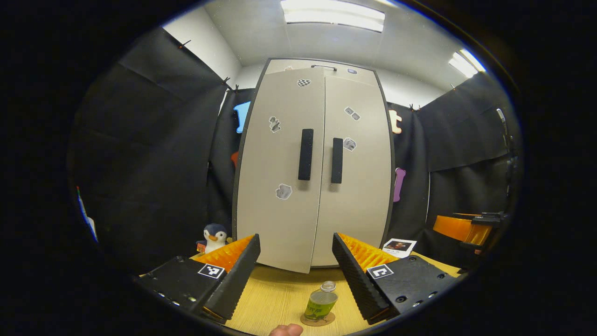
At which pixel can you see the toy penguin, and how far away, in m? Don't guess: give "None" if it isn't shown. [214, 236], 0.49 metres
